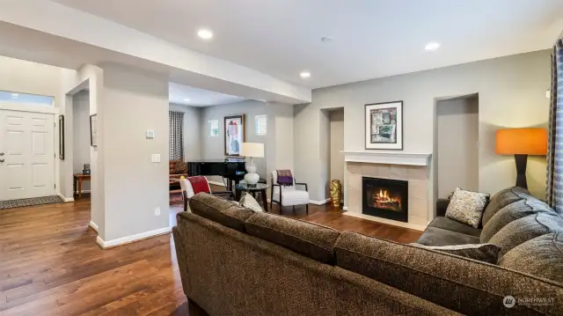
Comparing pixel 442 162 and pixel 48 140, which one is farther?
pixel 48 140

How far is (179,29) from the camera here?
2957mm

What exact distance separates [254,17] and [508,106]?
361 cm

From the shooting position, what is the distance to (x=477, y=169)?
432 cm

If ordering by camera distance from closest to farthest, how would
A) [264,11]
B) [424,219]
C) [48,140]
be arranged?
[264,11]
[424,219]
[48,140]

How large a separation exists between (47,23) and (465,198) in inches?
181

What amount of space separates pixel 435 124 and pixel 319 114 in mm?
2242

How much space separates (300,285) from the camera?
133 centimetres

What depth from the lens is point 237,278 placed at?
167 cm

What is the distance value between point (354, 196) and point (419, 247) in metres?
4.24

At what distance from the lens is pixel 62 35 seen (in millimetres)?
2531

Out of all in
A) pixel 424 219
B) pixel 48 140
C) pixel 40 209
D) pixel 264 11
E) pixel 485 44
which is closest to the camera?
pixel 264 11

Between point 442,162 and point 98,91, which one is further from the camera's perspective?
point 442,162

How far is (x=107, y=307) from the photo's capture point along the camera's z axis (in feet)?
7.18

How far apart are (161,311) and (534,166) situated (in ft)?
15.1

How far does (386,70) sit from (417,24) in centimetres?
170

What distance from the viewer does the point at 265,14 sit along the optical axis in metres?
2.60

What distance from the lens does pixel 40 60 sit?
3.85 meters

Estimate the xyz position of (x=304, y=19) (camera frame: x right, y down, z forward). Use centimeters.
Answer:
(23, -139, 272)

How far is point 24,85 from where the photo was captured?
5902 millimetres

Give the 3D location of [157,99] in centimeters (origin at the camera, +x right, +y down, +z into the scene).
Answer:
(-180, -84, 389)

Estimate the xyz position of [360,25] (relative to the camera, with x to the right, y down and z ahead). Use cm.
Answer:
(83, -139, 285)

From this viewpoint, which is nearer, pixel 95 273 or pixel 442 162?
pixel 95 273
